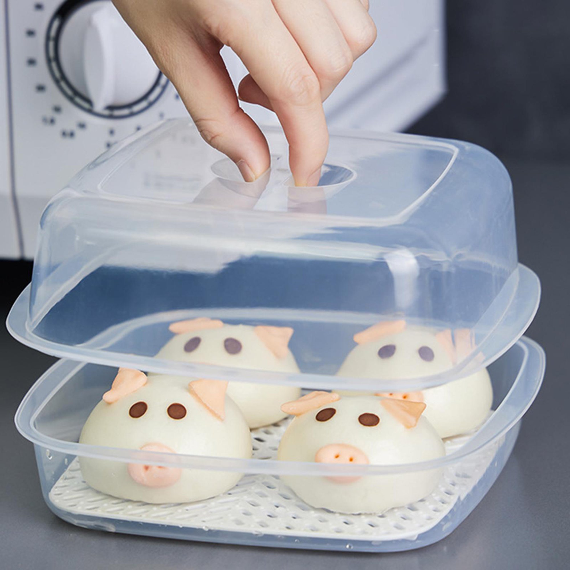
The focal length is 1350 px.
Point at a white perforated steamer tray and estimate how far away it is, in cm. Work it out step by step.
Location: (281, 504)
Opposite edges: (56, 504), (469, 490)
Size in the image = √((469 − 56)² + (504 − 490)²) = 413 px
Real size ≈ 16.4 cm
Distance = focal length × real size ÷ size in the image = 1350 × 16.4 ÷ 413 = 53.6 cm
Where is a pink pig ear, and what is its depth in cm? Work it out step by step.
Location: (309, 402)
Opposite edges: (281, 409), (338, 394)
Size in the image = √((338 − 281)² + (409 − 394)²) = 59 px
Real size ≈ 2.4 cm
Distance = focal length × real size ÷ size in the image = 1350 × 2.4 ÷ 59 = 54.9 cm
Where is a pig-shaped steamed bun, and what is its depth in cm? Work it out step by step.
Location: (164, 433)
Opposite edges: (79, 441), (248, 429)
Size in the image = √((248 − 79)² + (441 − 429)²) = 169 px
Real size ≈ 6.8 cm
Distance = focal length × real size ÷ size in the image = 1350 × 6.8 ÷ 169 = 54.3 cm
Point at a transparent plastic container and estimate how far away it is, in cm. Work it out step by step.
Location: (294, 319)
Opposite edges: (15, 335), (534, 311)
Size in the image = √((534 − 15)² + (335 − 311)²) = 520 px
Real size ≈ 20.9 cm
Distance = focal length × real size ÷ size in the image = 1350 × 20.9 ÷ 520 = 54.3 cm
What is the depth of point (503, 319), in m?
0.568
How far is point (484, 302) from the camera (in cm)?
55.1
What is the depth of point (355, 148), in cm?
62.6
